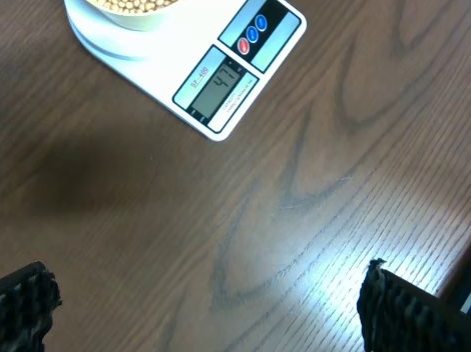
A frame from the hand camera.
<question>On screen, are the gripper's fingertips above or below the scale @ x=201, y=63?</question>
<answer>below</answer>
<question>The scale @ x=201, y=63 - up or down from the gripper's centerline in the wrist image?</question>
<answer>up</answer>
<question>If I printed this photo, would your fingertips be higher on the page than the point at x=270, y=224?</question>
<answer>no</answer>
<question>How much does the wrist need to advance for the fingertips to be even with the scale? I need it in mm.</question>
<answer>249 millimetres</answer>
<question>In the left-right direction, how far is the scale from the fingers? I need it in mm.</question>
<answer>left 8 millimetres</answer>
